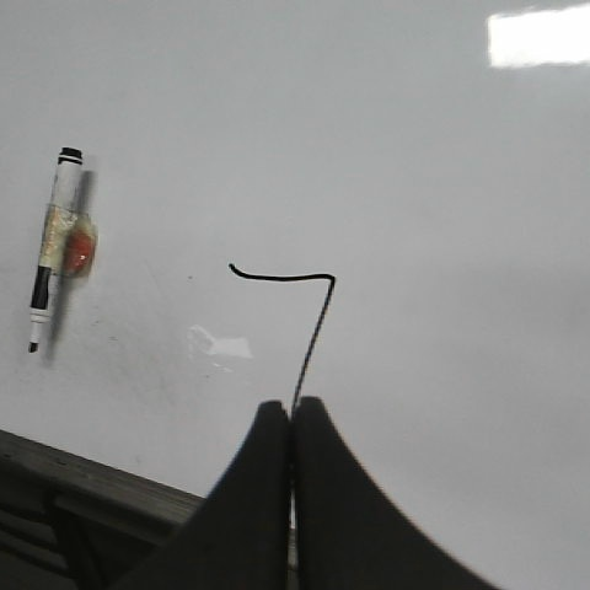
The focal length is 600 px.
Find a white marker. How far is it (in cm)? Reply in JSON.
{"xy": [59, 220], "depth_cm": 39.3}
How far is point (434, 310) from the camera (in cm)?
30.5
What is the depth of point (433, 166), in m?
0.31
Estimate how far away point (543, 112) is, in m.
0.29
